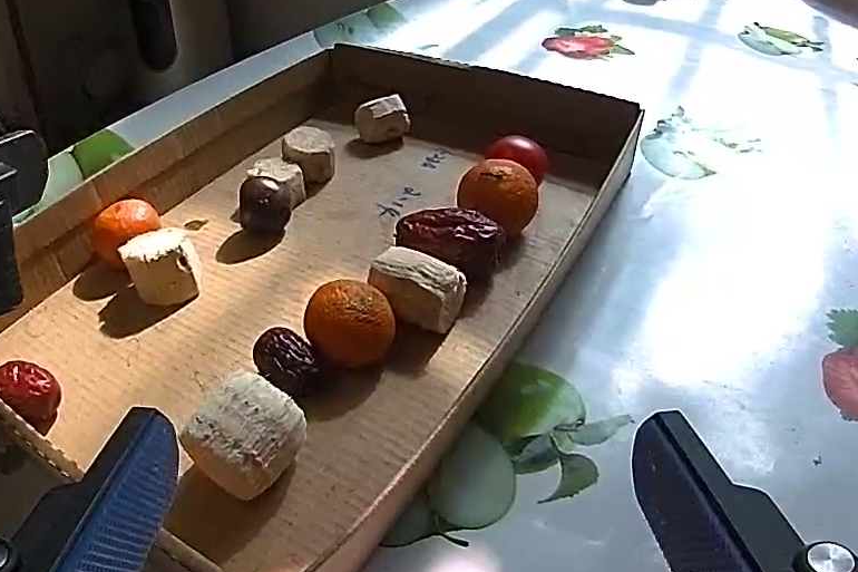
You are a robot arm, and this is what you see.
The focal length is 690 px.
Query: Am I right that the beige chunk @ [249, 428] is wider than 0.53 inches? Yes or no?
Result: Yes
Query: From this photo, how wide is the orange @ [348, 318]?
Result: ~1.2 inches
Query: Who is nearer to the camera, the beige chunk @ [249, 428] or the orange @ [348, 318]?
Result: The beige chunk
